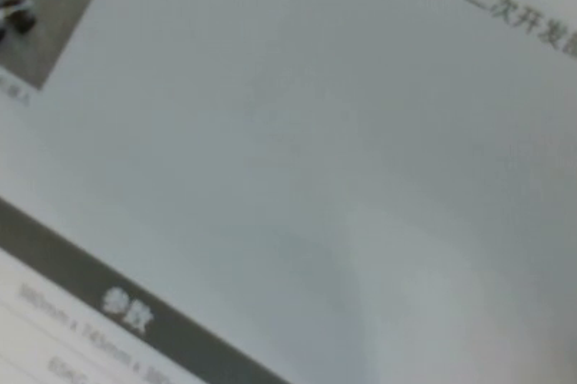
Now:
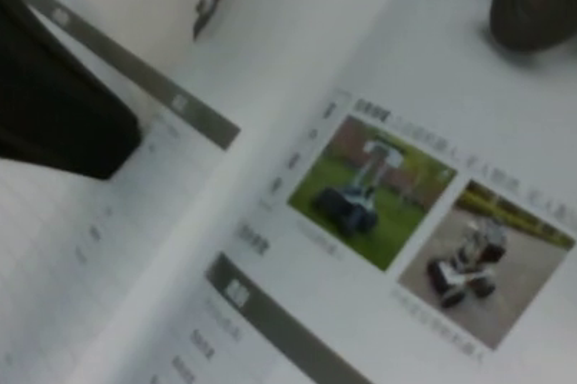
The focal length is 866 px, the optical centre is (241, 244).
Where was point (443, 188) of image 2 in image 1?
out of view
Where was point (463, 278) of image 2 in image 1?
[2, 13]
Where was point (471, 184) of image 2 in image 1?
out of view
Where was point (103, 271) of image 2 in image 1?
out of view
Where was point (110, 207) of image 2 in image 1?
out of view
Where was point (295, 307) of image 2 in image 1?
out of view
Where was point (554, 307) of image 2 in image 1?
[94, 34]
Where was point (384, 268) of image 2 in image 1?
out of view
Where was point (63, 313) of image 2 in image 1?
out of view
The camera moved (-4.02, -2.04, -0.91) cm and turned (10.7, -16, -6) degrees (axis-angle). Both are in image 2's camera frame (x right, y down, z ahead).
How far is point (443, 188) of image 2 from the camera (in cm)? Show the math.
In image 1: out of view, so can't triangulate
Depth by eye ≈ 19.1 cm
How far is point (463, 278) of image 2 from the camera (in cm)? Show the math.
In image 1: (2, 13)
Lens distortion: small
Without the rotation = (2, 13) rotated by (-10.7, 16, 6) degrees = (269, 175)
Disparity in x = 269 − 463 = -194 px
Pixels from centre = 269 − 241 = 28 px
Depth = (focal length × move right − pixels from centre × move ahead) / disparity = (866 × (-4.02) − 28 × (-0.91)) / (-194) = (-3481.32 − (-25.48)) / (-194) = -3455.84 / (-194) = 17.8 cm
